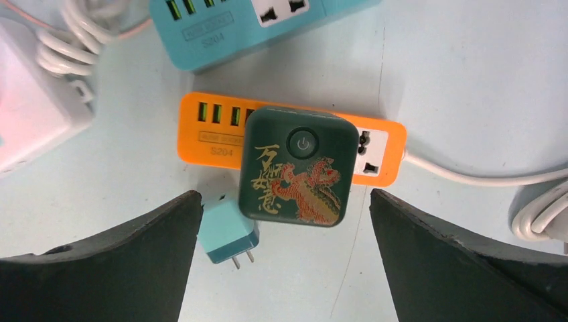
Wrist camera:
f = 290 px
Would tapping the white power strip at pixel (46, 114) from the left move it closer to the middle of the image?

Yes.

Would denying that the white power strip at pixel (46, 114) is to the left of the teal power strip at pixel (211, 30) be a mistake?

Yes.

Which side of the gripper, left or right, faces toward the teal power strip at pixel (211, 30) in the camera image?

Left.

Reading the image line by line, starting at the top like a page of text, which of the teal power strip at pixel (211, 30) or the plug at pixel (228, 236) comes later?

The plug.

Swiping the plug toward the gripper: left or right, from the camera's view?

Right.

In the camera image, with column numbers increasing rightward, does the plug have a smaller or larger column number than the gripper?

Smaller.

